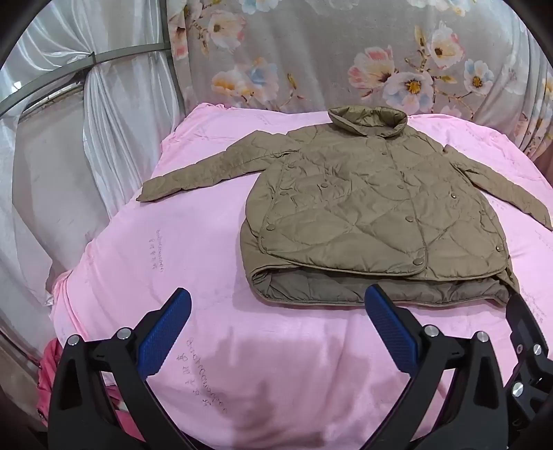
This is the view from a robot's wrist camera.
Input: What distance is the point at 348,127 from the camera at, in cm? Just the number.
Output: 53.5
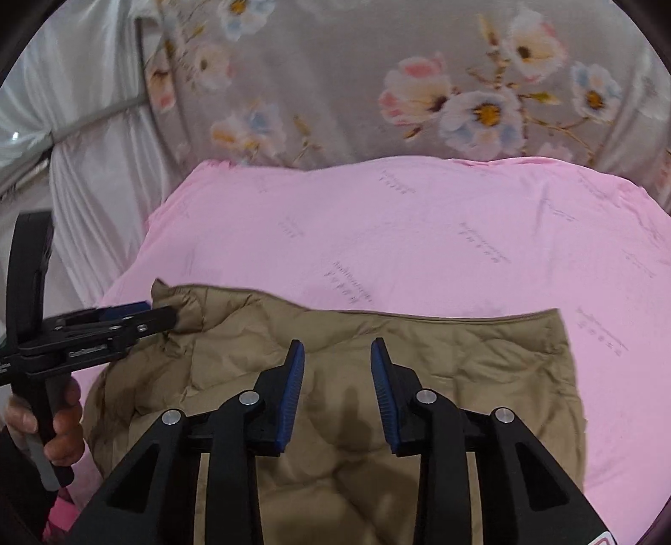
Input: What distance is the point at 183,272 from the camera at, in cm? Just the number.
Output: 47.1
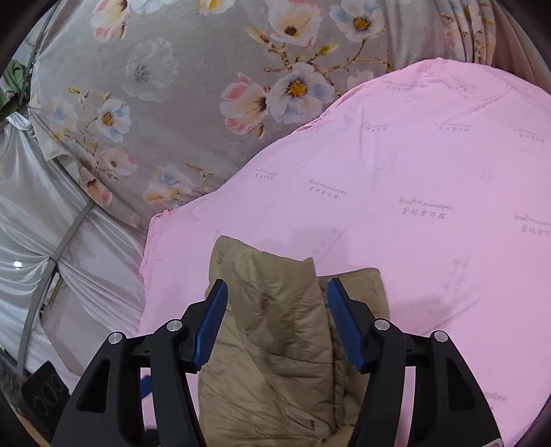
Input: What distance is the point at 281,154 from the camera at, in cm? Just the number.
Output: 63.7
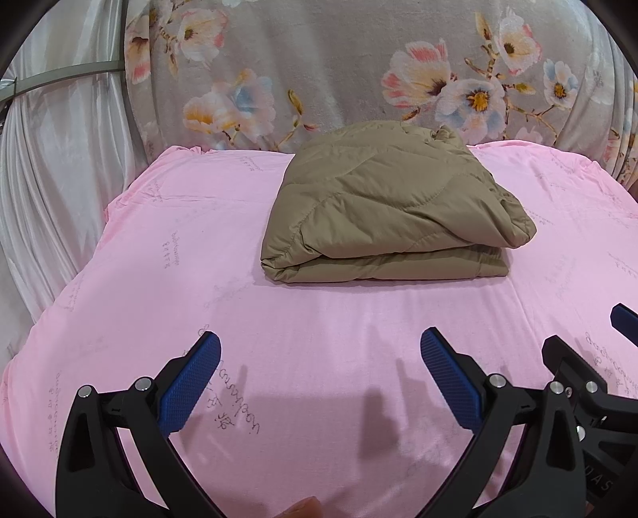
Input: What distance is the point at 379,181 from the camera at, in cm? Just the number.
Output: 20.1
